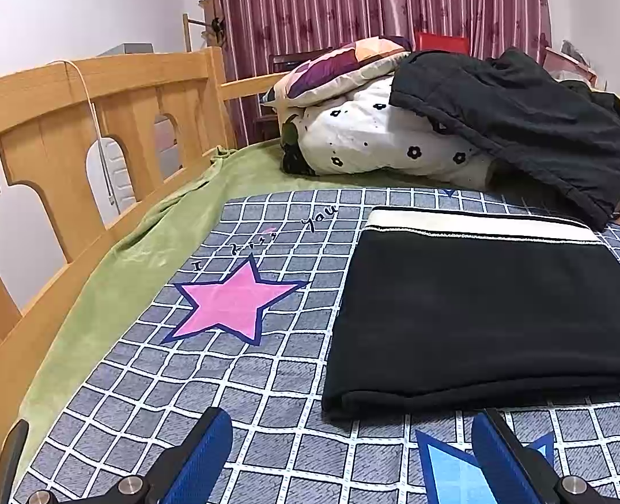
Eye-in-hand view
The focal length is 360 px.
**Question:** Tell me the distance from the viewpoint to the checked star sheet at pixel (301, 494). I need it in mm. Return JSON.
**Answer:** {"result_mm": 198}

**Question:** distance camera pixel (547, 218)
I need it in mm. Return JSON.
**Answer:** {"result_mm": 369}

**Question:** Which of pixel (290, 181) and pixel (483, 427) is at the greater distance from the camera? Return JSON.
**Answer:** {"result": "pixel (290, 181)"}

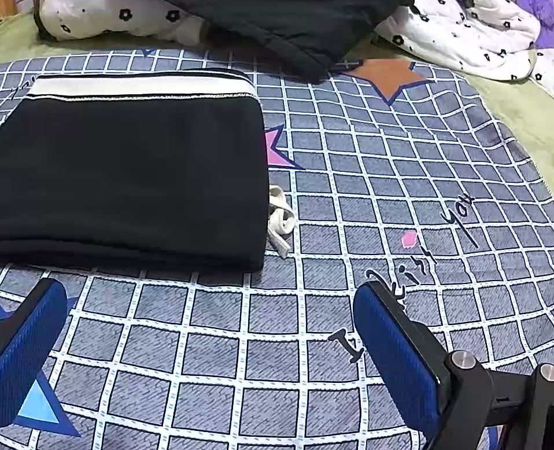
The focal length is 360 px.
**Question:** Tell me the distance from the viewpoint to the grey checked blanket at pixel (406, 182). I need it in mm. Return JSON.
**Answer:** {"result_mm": 392}

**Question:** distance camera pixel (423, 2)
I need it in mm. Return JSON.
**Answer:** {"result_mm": 817}

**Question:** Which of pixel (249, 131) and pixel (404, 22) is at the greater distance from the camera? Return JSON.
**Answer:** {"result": "pixel (404, 22)"}

